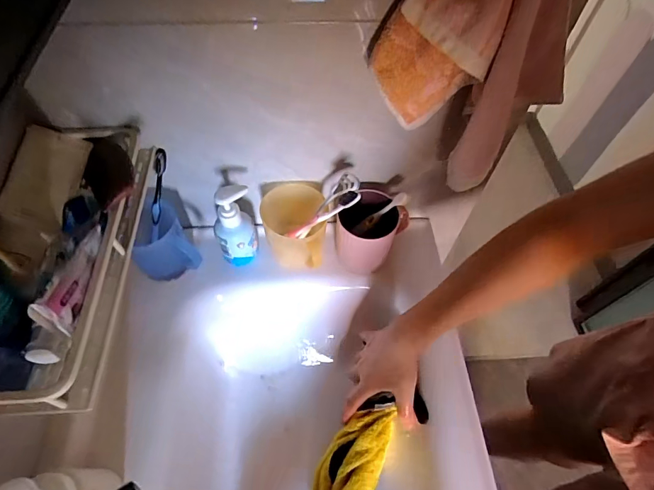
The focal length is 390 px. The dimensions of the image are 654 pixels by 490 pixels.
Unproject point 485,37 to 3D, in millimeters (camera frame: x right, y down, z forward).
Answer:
(129, -170, 323)

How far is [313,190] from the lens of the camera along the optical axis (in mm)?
544

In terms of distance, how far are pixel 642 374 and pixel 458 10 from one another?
42.3cm

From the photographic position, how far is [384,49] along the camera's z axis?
36.3 cm

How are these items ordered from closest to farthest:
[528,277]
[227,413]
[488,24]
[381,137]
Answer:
[488,24]
[528,277]
[381,137]
[227,413]

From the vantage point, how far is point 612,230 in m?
0.358

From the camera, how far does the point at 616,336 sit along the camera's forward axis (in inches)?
20.87

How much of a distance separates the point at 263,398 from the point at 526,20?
0.580m

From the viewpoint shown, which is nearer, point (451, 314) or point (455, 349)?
point (451, 314)

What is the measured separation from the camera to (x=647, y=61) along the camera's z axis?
3.839ft

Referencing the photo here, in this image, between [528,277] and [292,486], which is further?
[292,486]

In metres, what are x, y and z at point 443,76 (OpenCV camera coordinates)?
(0.112, -0.162, 0.381)

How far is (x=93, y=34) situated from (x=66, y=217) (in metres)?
0.173

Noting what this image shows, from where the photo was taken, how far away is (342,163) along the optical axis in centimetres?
52.0

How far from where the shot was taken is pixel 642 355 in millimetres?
457

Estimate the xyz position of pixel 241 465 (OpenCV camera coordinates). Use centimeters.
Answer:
(-12.5, 32.1, 57.5)

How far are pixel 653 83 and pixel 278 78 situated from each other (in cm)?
135.0

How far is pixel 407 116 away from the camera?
0.419m

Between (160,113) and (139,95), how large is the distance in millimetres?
27

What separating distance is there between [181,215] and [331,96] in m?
0.310

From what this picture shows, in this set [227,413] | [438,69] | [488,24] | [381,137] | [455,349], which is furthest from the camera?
[227,413]

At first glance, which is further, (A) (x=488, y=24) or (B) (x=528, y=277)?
(B) (x=528, y=277)

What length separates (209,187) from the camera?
54.4 cm
